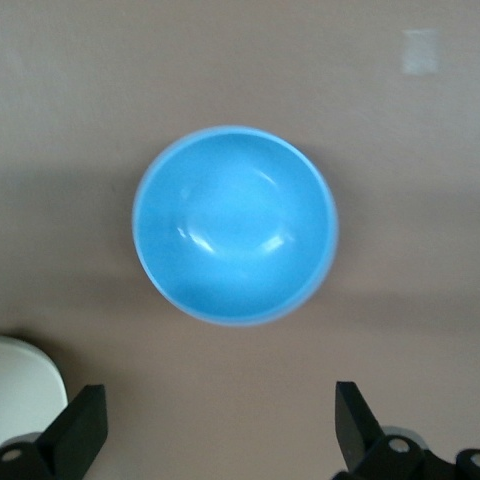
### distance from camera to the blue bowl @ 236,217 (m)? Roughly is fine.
0.30

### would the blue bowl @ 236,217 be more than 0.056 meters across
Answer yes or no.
Yes.

